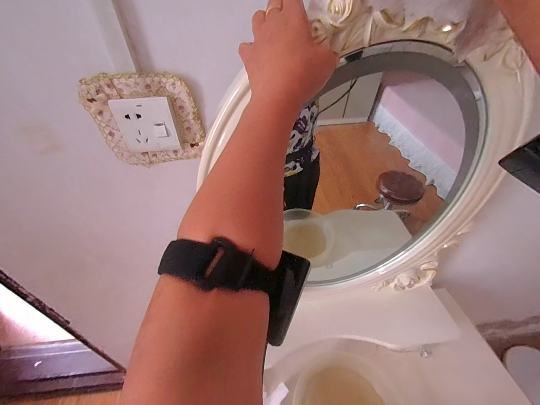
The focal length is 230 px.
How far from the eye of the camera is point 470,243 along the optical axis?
145.1 cm

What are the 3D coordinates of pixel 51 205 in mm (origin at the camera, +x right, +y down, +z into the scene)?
(-511, 6, 533)

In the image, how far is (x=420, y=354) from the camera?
647 mm

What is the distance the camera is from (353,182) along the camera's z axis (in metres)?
2.173

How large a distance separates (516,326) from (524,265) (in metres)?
0.374

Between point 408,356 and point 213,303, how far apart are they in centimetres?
79.5

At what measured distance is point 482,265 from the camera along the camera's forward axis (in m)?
1.449

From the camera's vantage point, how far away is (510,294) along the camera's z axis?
4.494ft

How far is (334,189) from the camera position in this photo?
7.262ft

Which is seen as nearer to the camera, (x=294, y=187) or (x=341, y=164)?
(x=294, y=187)

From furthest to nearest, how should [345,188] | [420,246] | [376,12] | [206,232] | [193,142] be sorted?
1. [345,188]
2. [420,246]
3. [193,142]
4. [376,12]
5. [206,232]

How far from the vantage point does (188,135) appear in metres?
0.398

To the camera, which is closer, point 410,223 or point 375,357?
point 375,357

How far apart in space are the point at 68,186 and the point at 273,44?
644 millimetres

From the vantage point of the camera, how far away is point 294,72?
182mm

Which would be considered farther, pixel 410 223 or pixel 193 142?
pixel 410 223

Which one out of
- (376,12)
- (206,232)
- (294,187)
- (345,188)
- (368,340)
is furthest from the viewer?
(345,188)

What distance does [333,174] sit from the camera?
2261 mm

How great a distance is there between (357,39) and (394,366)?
0.792 m

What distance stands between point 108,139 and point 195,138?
14.3cm

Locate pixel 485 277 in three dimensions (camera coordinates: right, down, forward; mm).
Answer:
(1370, 474, 1442)

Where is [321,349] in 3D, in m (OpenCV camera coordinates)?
(0.151, 0.423, 0.657)

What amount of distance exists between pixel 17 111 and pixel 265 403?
34.92 inches
